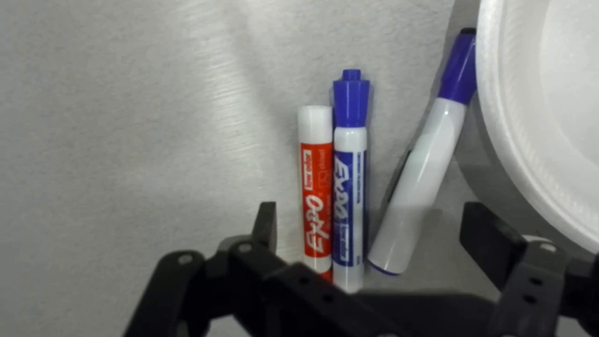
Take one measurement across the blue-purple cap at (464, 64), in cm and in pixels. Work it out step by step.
Physical size ~ 3.3 cm
Edge pixels: (454, 101), (475, 29)
Size in pixels = sqrt((475 - 454)**2 + (101 - 29)**2) = 75 px
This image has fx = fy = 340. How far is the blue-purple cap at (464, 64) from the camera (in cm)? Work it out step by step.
Distance = focal length * physical size / size in pixels = 340 * 3.3 / 75 = 15.0 cm
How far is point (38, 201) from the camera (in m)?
0.225
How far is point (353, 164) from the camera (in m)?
0.173
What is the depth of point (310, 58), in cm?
18.1
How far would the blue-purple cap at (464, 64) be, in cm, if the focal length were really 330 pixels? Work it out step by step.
Distance = focal length * physical size / size in pixels = 330 * 3.3 / 75 = 14.5 cm
